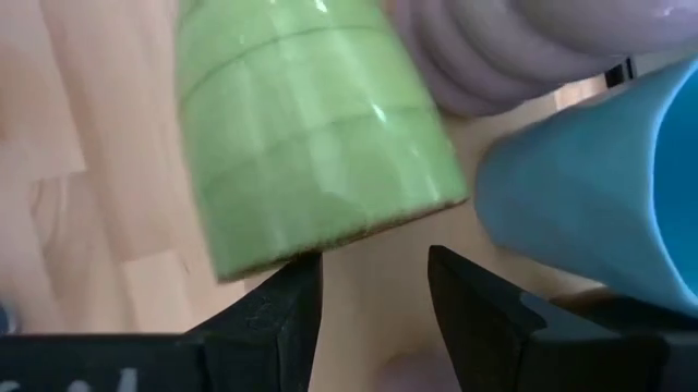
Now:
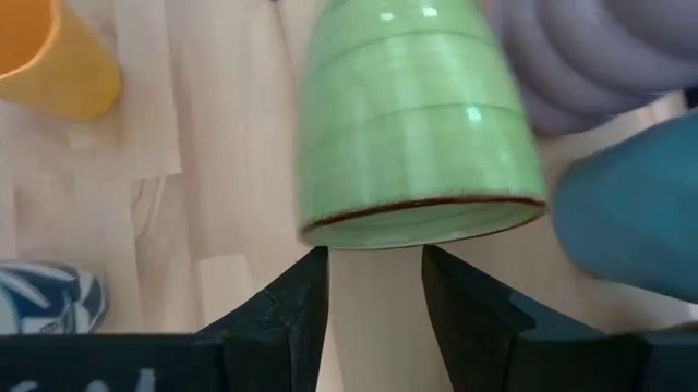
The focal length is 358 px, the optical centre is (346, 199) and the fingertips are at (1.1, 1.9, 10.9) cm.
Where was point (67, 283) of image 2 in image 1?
out of view
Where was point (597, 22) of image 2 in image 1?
[507, 19]
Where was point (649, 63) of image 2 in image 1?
[559, 57]
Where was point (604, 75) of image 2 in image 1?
[516, 68]
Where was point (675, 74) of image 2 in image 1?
[584, 67]
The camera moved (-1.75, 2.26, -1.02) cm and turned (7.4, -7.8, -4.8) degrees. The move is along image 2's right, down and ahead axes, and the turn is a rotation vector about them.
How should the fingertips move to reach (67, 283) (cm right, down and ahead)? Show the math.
Match in image 1: out of view, so can't triangulate
Depth by eye ≈ 24.7 cm
Right of the camera ≈ -19.5 cm
Down from the camera ≈ 5.9 cm
From the fingertips = (right, down, depth) − fingertips = (-19.5, 5.9, 24.7) − (1.1, 1.9, 10.9) = (-20.6, 4.0, 13.8) cm
Would closing now pinch that exact spot? no
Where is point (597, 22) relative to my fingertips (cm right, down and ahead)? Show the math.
Match in image 1: (507, 19)
Lens distortion: small
Without the rotation = (507, 19) rotated by (-7.4, 7.8, 4.8) degrees = (572, 79)
Disparity in y = 79 − 22 = 57 px
Pixels from centre = 79 − 199 = -120 px
Depth = (focal length × move down − pixels from centre × move ahead) ÷ disparity = (358 × 2.26 − (-120) × (-1.02)) ÷ 57 = (809.08 − 122.4) ÷ 57 = 686.68 ÷ 57 = 12.0 cm
Right of the camera ≈ 8.5 cm
Down from the camera ≈ -6.0 cm
From the fingertips = (right, down, depth) − fingertips = (8.5, -6.0, 12.0) − (1.1, 1.9, 10.9) = (7.4, -7.9, 1.1) cm
Would closing now pinch that exact spot? no
